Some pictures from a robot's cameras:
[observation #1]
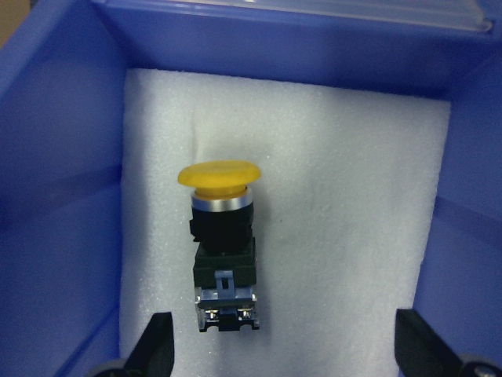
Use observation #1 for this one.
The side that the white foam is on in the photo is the right.
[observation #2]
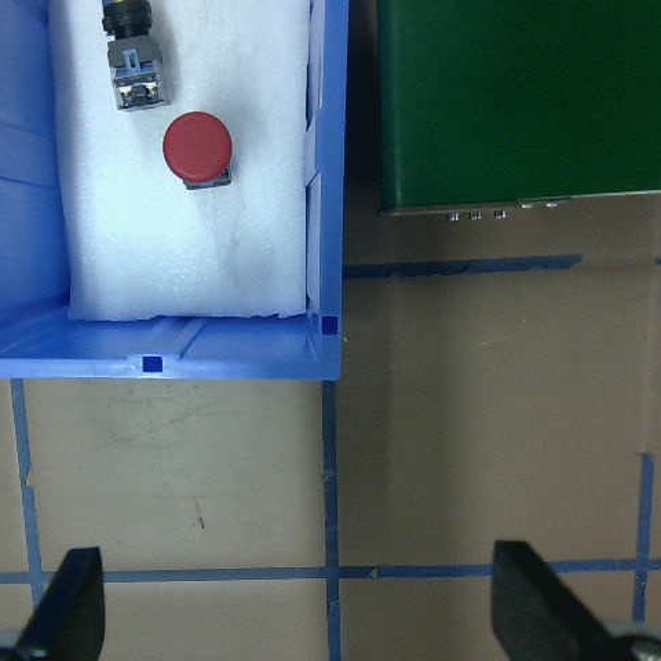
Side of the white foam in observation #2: left.
